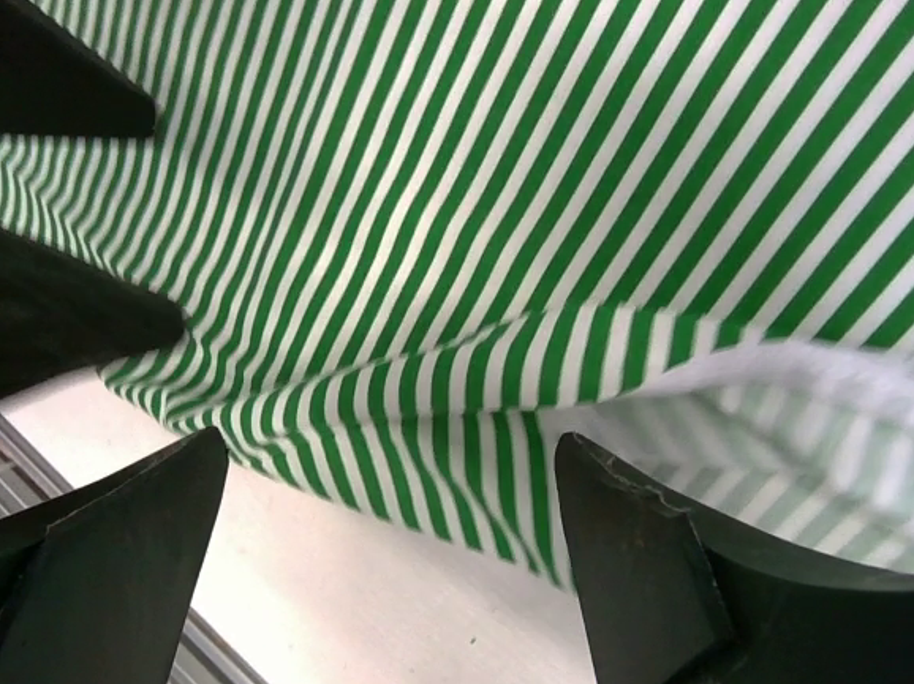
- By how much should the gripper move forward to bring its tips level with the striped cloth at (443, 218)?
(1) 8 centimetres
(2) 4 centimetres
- (1) 8 centimetres
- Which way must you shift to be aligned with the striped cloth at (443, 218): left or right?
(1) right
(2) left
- (1) right
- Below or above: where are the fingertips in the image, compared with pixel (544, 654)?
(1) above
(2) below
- (1) above
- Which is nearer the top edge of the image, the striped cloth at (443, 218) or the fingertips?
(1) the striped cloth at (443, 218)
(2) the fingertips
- (1) the striped cloth at (443, 218)
